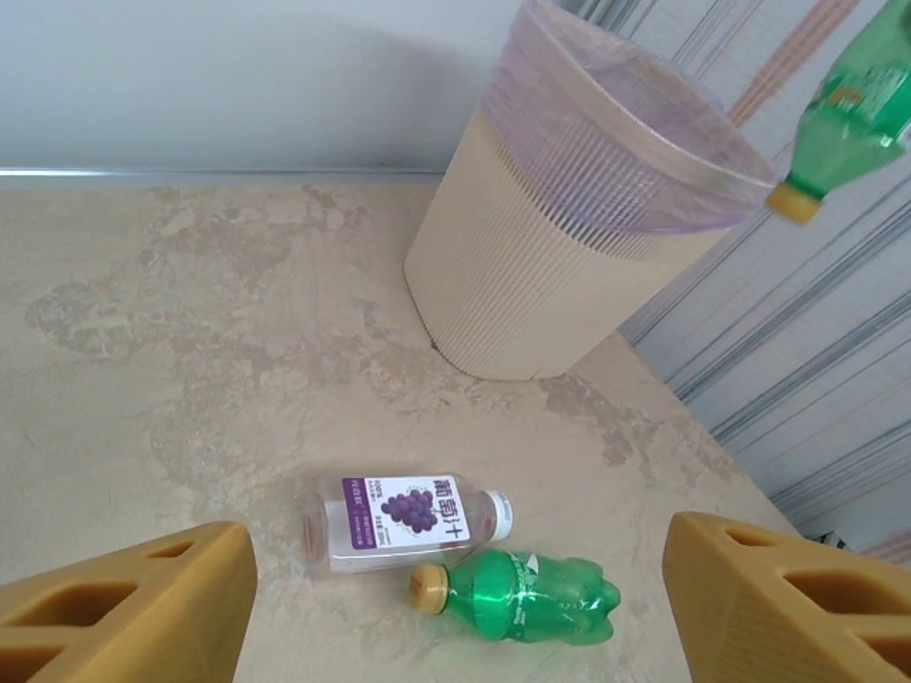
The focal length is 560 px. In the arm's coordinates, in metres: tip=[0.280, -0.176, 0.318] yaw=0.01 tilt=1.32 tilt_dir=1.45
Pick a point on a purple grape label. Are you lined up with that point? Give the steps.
Purple grape label: pixel (356, 487)
Where the gripper would land if it went straight down: below the image
Error right in the image: about 0.053 m
Error up in the image: about 0.173 m
Image right, in the arm's axes = (cos(yaw), sin(yaw)) = (cos(0.01), sin(0.01)) = (1.000, 0.010)
Image up, in the arm's axes = (-sin(yaw), cos(yaw)) = (-0.010, 1.000)
Move = error right * image right + error up * image up = 0.053 * (1.000, 0.010) + 0.173 * (-0.010, 1.000) = (0.051, 0.174) m
Goal = tip + move = (0.280, -0.176) + (0.051, 0.174) = (0.331, -0.002) m
Length of the move = sqrt(0.051^2 + 0.174^2) = 0.181 m
Lined up (within 0.02 m)? 0.181 >= 0.02, so no
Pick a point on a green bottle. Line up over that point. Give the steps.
Green bottle: pixel (523, 596)
Where the gripper would land if it went straight down: below the image
Error right in the image: about 0.176 m
Error up in the image: about 0.115 m
Image right, in the arm's axes = (cos(yaw), sin(yaw)) = (cos(0.01), sin(0.01)) = (1.000, 0.010)
Image up, in the arm's axes = (-sin(yaw), cos(yaw)) = (-0.010, 1.000)
Move = error right * image right + error up * image up = 0.176 * (1.000, 0.010) + 0.115 * (-0.010, 1.000) = (0.175, 0.117) m
Goal = tip + move = (0.280, -0.176) + (0.175, 0.117) = (0.455, -0.059) m
Length of the move = sqrt(0.175^2 + 0.117^2) = 0.211 m
Lined up to begin with (within 0.02 m)? 0.211 >= 0.02, so no
